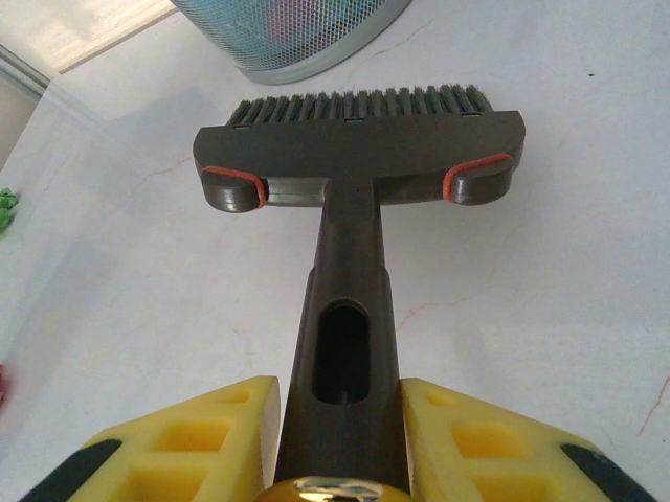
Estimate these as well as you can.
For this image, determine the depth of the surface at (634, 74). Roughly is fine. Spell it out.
Two hundred nine millimetres

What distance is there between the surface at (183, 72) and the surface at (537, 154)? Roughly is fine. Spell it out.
Four hundred ten millimetres

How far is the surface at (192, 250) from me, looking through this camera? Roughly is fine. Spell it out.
Three hundred twenty-six millimetres

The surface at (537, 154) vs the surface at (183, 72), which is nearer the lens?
The surface at (537, 154)

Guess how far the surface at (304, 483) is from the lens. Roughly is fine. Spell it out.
Sixty-six millimetres

